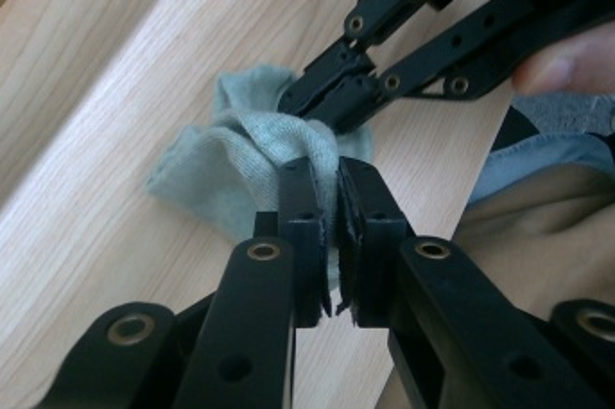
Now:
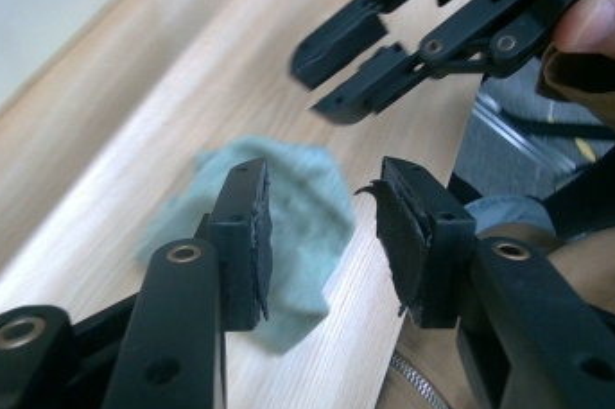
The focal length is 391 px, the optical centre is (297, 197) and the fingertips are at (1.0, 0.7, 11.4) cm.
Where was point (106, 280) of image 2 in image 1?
[117, 215]
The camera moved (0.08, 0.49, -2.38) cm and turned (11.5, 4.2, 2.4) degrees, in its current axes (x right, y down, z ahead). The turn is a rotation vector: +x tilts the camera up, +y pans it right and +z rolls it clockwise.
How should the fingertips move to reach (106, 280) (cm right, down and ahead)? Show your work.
Same point in image 1: (117, 215)
Lens distortion: small
With the camera's turn undone = (117, 215) rotated by (-11.5, -4.2, -2.4) degrees = (77, 307)
Disparity in x = 77 − 106 = -29 px
Pixels from centre = 77 − 297 = -220 px
Depth = (focal length × move right − pixels from centre × move ahead) / disparity = (391 × 0.08 − (-220) × (-2.38)) / (-29) = (31.28 − 523.6) / (-29) = -492.32 / (-29) = 17.0 cm
Right of the camera = (x − centre x) × depth / focal length = (106 − 297) × 17.0 / 391 = -8.3 cm
Down from the camera = (y − centre y) × depth / focal length = (280 − 197) × 17.0 / 391 = 3.6 cm
Offset = (right, down, depth) − fingertips = (-8.3, 3.6, 17.0) − (1.0, 0.7, 11.4) = (-9.3, 2.9, 5.6) cm
Between the fingers? no
